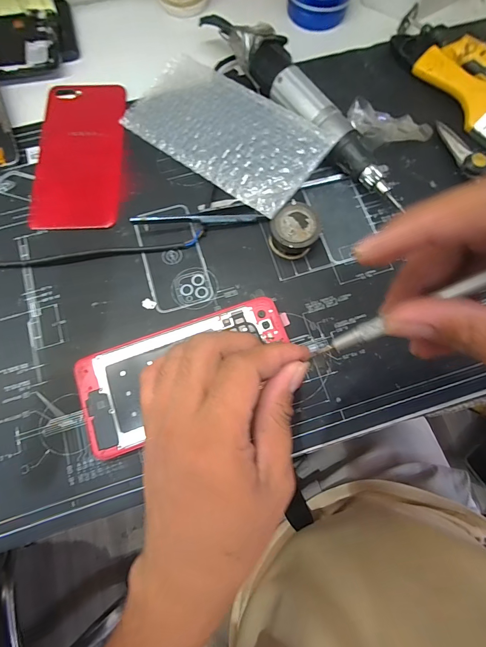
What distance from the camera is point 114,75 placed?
1.050 feet

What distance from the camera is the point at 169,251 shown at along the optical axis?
0.897 ft

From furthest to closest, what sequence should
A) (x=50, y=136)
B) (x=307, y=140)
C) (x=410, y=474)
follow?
(x=410, y=474), (x=50, y=136), (x=307, y=140)

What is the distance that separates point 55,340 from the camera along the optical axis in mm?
254

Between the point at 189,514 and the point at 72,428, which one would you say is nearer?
the point at 189,514

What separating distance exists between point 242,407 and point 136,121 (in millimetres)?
277

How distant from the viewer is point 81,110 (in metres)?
0.308

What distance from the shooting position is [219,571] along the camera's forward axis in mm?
157

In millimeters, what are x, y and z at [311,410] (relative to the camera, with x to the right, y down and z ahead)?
(50, 63, 243)

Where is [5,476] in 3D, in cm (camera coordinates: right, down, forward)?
(-16.2, 10.4, 22.8)

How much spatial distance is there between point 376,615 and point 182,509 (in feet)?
0.626

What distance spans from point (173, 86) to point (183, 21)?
4.14 inches

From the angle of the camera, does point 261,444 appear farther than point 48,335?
No

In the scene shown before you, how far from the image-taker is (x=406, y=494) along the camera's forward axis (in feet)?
1.334

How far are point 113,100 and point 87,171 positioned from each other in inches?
3.12

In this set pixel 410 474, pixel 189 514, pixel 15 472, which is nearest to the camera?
pixel 189 514

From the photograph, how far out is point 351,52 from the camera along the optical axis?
327mm

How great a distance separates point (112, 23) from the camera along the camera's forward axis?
1.118 ft

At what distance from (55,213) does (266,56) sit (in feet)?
0.737

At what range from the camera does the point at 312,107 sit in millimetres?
276

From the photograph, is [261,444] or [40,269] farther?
[40,269]

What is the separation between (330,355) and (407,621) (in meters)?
0.185

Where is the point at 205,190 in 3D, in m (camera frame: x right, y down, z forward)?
(-0.032, -0.115, 0.288)
